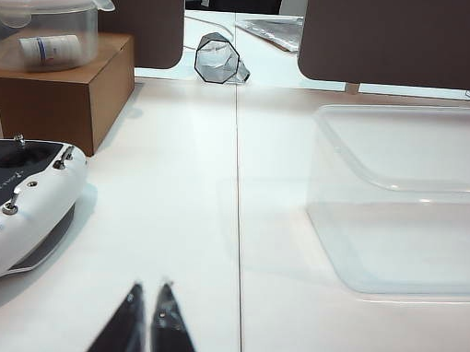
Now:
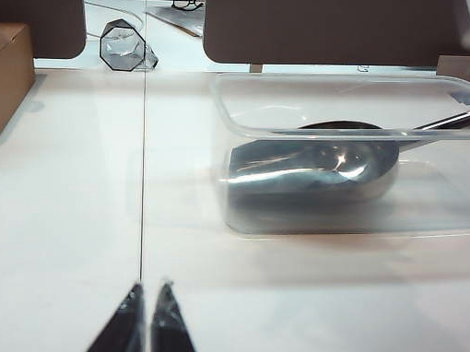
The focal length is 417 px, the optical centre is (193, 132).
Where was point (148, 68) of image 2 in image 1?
[239, 82]
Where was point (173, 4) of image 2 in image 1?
[263, 17]
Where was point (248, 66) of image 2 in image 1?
[344, 85]
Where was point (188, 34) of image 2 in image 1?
[278, 49]
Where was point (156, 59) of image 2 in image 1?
[247, 73]
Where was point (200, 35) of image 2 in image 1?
[291, 50]
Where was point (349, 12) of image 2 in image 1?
[462, 33]
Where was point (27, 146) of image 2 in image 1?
[128, 150]
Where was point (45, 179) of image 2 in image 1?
[145, 184]
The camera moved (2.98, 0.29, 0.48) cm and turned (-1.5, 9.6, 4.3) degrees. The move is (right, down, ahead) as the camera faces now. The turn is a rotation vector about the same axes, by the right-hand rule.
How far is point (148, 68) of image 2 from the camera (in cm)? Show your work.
In image 1: (239, 82)
Lens distortion: small
Corrected for the turn = (239, 82) rotated by (1.5, -9.6, -4.3) degrees = (165, 70)
Shift in x = 165 - 148 = 17 px
Pixels from centre = 165 - 193 = -28 px
Depth = (focal length · move right - pixels from centre · move ahead) / shift = (417 · 2.98 - (-28) · 0.48) / 17 = (1242.66 - (-13.44)) / 17 = 1256.1 / 17 = 73.9 cm
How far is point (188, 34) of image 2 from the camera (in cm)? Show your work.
In image 1: (278, 49)
Lens distortion: small
Corrected for the turn = (278, 49) rotated by (1.5, -9.6, -4.3) degrees = (201, 36)
Shift in x = 201 - 188 = 13 px
Pixels from centre = 201 - 193 = 8 px
Depth = (focal length · move right - pixels from centre · move ahead) / shift = (417 · 2.98 - 8 · 0.48) / 13 = (1242.66 - 3.84) / 13 = 1238.82 / 13 = 95.3 cm
